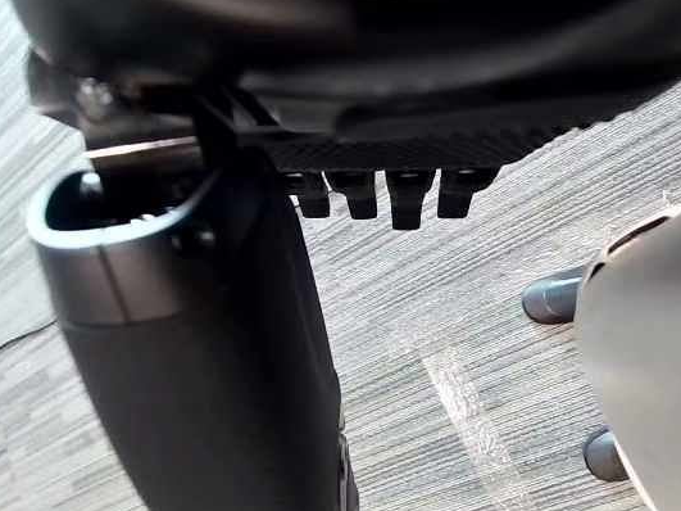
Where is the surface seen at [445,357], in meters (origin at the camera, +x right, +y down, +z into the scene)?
(0.152, 0.146, 0.539)

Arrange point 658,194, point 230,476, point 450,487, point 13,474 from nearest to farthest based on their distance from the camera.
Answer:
point 230,476
point 658,194
point 450,487
point 13,474

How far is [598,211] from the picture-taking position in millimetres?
469

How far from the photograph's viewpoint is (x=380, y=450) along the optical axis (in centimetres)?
57.0

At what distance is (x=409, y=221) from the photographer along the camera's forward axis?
5.90 inches

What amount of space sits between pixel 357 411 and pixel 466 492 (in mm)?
187

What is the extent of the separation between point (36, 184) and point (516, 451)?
1.099 metres

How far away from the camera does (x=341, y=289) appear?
608 mm

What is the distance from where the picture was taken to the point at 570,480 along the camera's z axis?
467mm

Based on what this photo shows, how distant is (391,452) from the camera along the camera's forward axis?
0.563 m

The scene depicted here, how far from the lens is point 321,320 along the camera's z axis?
79 mm

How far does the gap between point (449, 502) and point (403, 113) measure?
0.619 meters

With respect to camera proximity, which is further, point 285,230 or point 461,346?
point 461,346

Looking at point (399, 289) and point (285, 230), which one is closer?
point (285, 230)

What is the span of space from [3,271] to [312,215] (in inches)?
43.92

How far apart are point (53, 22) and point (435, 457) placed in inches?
24.06

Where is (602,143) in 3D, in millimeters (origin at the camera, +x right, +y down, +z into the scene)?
(334, -143, 471)

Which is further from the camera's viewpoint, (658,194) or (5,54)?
(5,54)

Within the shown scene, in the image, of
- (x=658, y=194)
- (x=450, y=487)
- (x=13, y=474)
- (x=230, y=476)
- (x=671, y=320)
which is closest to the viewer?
(x=230, y=476)

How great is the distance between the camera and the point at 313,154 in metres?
0.069

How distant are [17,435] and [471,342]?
103.6cm

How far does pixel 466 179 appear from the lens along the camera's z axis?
121mm

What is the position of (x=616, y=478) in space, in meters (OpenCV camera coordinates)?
(0.341, 0.275, 0.444)
